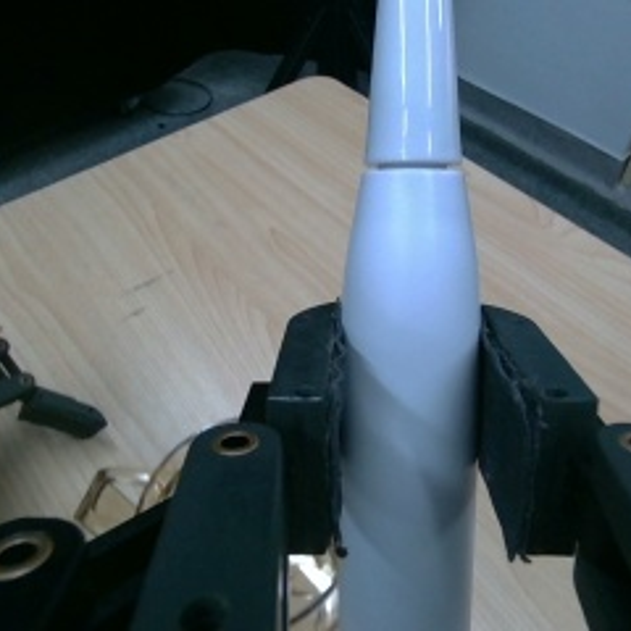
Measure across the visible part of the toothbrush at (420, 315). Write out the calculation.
Physical span ≈ 2.2 cm
Endpoints: (343, 315), (479, 315)
Span in pixels = 479 - 343 = 136 px
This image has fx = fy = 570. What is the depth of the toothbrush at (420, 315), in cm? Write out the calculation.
Distance = focal length · physical span / span in pixels = 570 · 2.2 / 136 = 9.2 cm
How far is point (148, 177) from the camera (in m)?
0.470
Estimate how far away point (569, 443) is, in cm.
7.3
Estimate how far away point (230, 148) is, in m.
0.499
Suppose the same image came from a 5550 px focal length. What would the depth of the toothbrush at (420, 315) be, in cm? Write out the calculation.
Distance = focal length · physical span / span in pixels = 5550 · 2.2 / 136 = 89.8 cm
